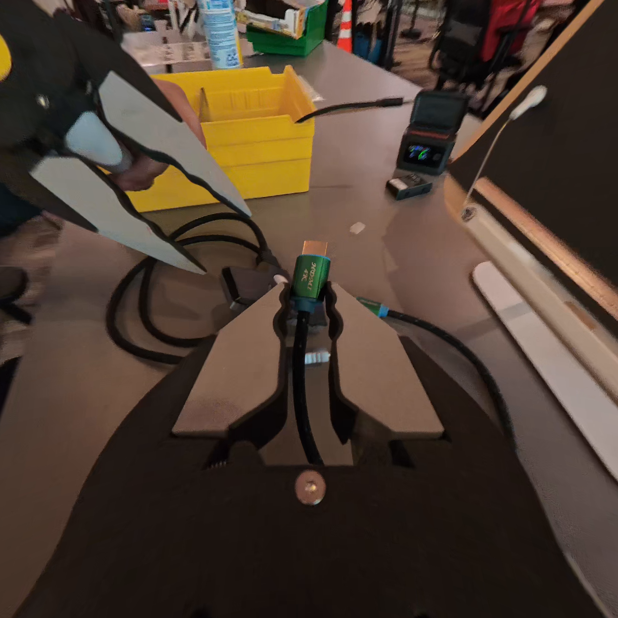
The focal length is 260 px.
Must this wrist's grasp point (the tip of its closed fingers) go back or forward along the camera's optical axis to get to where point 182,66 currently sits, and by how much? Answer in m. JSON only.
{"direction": "forward", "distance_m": 0.662}

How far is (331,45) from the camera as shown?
95.1 centimetres

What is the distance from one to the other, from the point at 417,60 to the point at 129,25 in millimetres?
3610

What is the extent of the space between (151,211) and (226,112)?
23.0 centimetres

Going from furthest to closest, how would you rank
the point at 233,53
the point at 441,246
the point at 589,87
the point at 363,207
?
the point at 233,53 → the point at 363,207 → the point at 441,246 → the point at 589,87

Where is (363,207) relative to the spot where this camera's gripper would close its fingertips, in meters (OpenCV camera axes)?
(0.077, -0.128, 0.210)

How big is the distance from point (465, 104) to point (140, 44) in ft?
4.277

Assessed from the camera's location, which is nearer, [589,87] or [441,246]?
[589,87]

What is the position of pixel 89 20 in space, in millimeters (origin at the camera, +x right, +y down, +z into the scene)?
(-2163, -2842, 2556)

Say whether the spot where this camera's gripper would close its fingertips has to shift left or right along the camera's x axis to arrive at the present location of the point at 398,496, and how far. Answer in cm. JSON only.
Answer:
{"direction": "right", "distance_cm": 1.7}

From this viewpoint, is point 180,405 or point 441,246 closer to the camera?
point 180,405

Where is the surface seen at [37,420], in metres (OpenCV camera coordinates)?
(-0.214, 0.088, 0.204)

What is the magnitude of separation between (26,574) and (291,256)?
12.04 inches

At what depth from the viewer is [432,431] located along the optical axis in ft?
0.209

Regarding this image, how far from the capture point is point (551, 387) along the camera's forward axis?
0.208 m

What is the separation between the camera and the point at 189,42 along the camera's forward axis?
1.015 metres

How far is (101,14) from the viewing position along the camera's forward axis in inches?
101.65

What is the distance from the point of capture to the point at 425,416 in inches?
2.65

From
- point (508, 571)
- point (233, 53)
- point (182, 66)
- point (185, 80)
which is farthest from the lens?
point (182, 66)

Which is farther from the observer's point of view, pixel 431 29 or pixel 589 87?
pixel 431 29

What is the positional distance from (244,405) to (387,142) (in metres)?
0.560

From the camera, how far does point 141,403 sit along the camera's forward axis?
0.070 m

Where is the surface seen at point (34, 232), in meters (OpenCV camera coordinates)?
(-1.637, -0.455, 1.545)

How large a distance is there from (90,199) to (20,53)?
7.1cm

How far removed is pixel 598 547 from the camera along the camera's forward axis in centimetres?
15.5

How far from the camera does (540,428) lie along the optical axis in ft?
0.636

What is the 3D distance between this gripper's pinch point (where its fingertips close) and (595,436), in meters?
0.234
